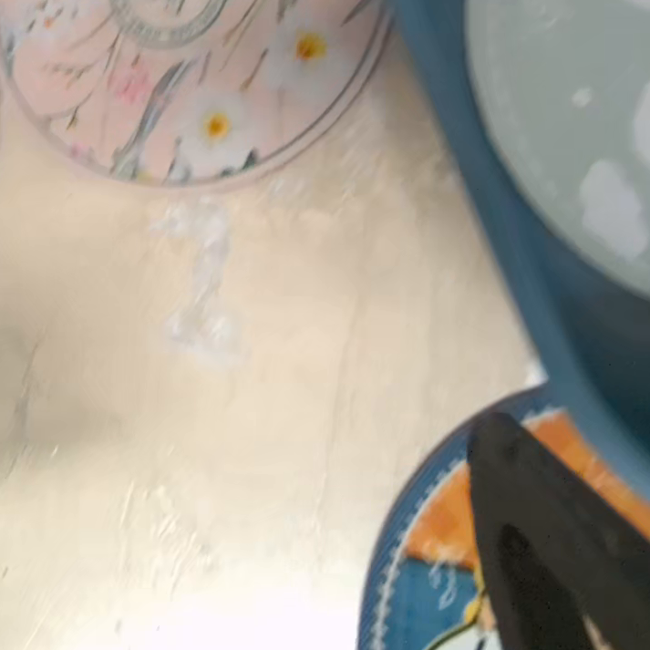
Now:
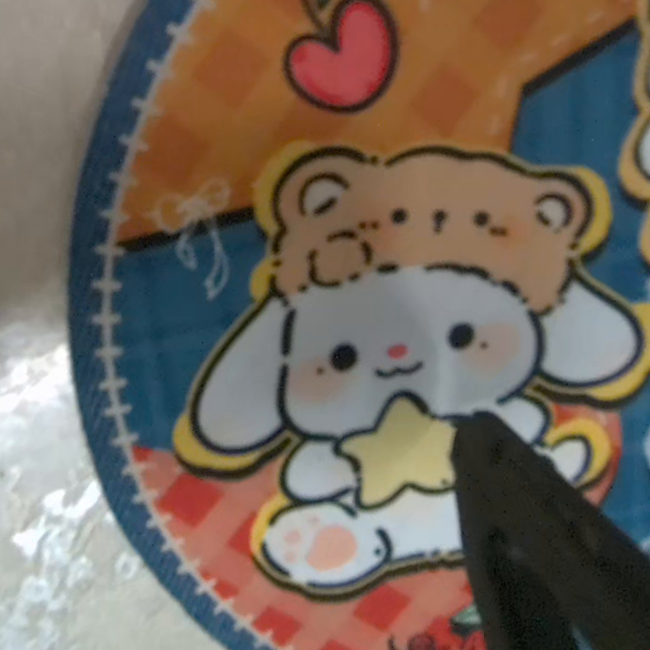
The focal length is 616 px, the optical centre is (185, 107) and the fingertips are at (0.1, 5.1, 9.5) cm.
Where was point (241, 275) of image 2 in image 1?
[460, 603]
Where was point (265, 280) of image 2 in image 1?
[472, 613]
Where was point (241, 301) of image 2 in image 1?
[456, 617]
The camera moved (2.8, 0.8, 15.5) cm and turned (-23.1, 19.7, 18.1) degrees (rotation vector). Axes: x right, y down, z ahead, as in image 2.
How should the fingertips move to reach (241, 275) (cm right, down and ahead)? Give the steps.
Same point in image 1: (460, 603)
Lens distortion: small, but non-square pixels can throw off triangulation
Depth by eye ≈ 9.8 cm
Right of the camera ≈ 0.9 cm
Down from the camera ≈ 2.5 cm
From the fingertips = (right, down, depth) - fingertips = (0.9, 2.5, 9.8) - (0.1, 5.1, 9.5) = (0.8, -2.6, 0.3) cm
Between the fingers? no
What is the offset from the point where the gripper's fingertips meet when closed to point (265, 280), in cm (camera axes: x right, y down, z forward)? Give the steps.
Same point in image 1: (472, 613)
Lens distortion: small, but non-square pixels can throw off triangulation
Depth by eye ≈ 9.9 cm
Right of the camera ≈ 1.3 cm
Down from the camera ≈ 2.6 cm
From the fingertips = (right, down, depth) - fingertips = (1.3, 2.6, 9.9) - (0.1, 5.1, 9.5) = (1.2, -2.5, 0.4) cm
Between the fingers? no
